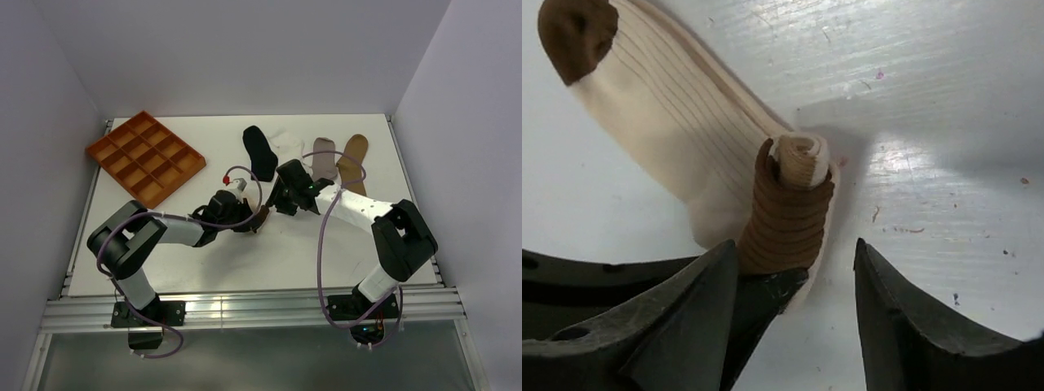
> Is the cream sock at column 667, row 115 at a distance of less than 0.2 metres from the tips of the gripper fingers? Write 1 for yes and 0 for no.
1
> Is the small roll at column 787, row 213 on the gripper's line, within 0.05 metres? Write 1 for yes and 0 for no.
1
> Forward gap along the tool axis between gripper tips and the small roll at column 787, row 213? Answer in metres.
0.033 metres.
